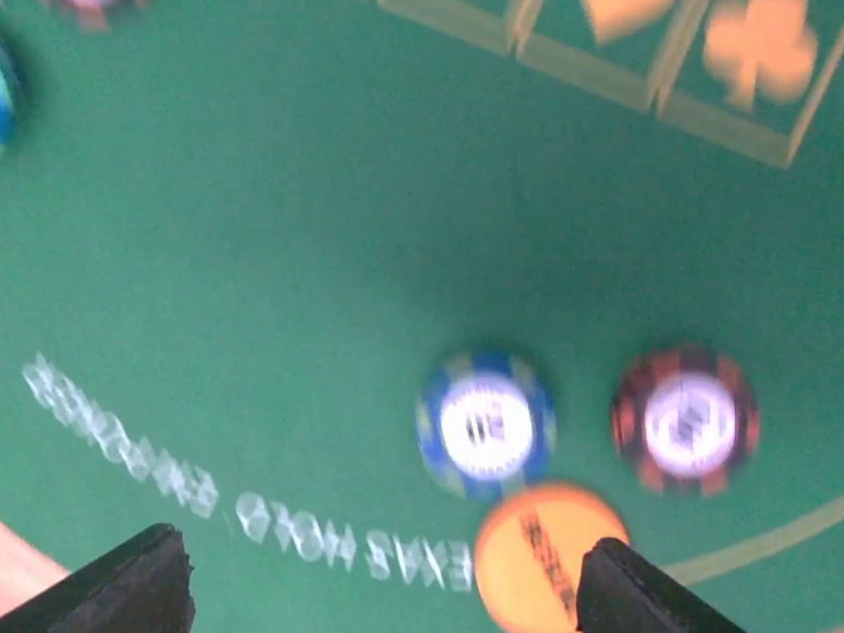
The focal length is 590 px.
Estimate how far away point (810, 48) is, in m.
0.170
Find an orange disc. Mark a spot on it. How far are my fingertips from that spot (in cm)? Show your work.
Where the fingertips would meet: pixel (388, 566), depth ≈ 9.5 cm
Orange disc: pixel (536, 539), depth ≈ 18.3 cm
Ahead = object depth - fingertip depth = 18.3 - 9.5 = 8.8 cm
Right of the fingertips ≈ 4.7 cm
Down from the fingertips ≈ 2.3 cm
Straight-line distance = √(ahead² + right² + down²) = √(8.8² + 4.7² + 2.3²) = 10.2 cm
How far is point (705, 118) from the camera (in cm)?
17.3
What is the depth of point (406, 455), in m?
0.186
